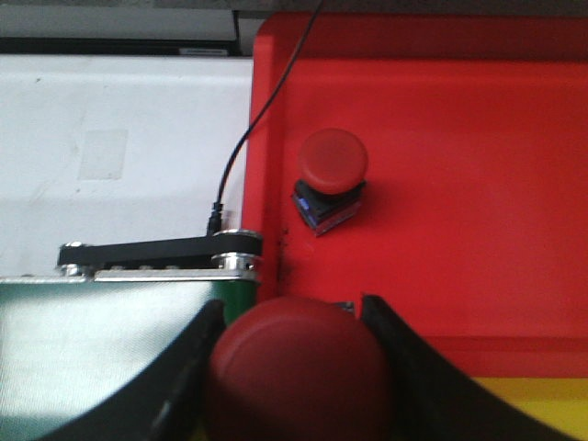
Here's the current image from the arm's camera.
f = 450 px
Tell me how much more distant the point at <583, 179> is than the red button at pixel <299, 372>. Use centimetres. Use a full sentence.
The point at <583, 179> is more remote from the camera than the red button at pixel <299, 372> by 23.4 centimetres.

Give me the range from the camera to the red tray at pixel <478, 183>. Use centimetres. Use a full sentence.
From the look of it, the red tray at pixel <478, 183> is 31.9 centimetres from the camera.

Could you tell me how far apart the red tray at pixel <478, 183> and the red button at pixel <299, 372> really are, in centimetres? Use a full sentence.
The actual distance between the red tray at pixel <478, 183> and the red button at pixel <299, 372> is close to 27.1 centimetres.

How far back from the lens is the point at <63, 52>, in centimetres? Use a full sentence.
From the look of it, the point at <63, 52> is 36.8 centimetres from the camera.

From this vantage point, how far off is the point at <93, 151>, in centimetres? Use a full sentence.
From the viewpoint of this photo, the point at <93, 151> is 33.2 centimetres away.

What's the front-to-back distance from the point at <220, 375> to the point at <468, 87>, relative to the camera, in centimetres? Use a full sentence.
The distance from the camera to the point at <468, 87> minus the distance to the point at <220, 375> comes out to 26.3 centimetres.

